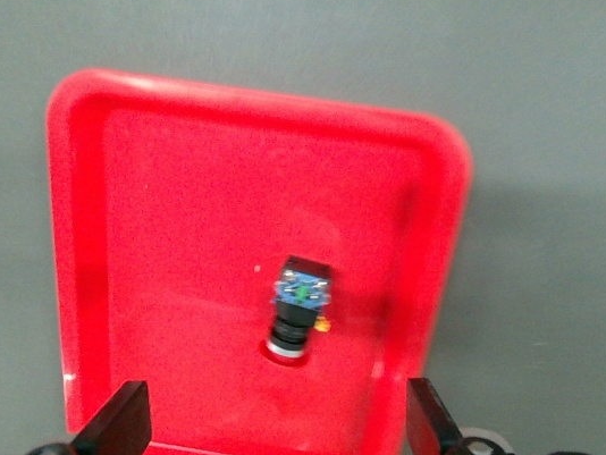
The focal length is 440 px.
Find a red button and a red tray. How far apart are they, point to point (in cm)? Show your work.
Red button: at (299, 312), depth ≈ 30.5 cm
Red tray: at (90, 191), depth ≈ 30.5 cm
Offset in the image plane ≈ 16.8 cm
Depth offset = 30.5 - 30.5 = 0.0 cm
Total distance = √(offset in the image plane² + depth offset²) = √(16.8² + 0.0²) = 16.8 cm
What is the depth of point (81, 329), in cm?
33.2
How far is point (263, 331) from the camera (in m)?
0.345
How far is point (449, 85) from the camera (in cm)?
27.7
